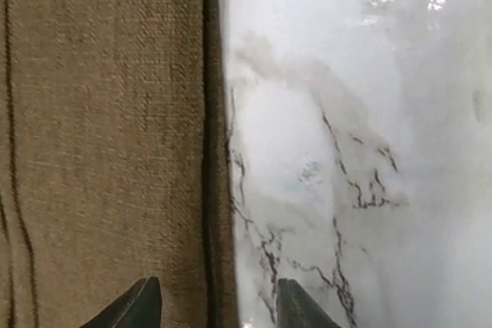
### To grab the cloth @ column 28, row 27, do I steer left or right?
left

